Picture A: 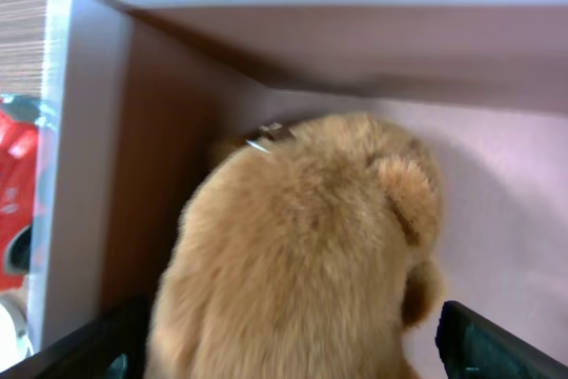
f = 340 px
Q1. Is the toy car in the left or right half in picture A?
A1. left

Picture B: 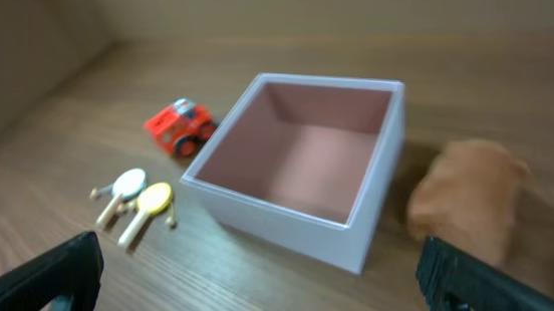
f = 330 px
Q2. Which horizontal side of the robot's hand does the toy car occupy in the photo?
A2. left

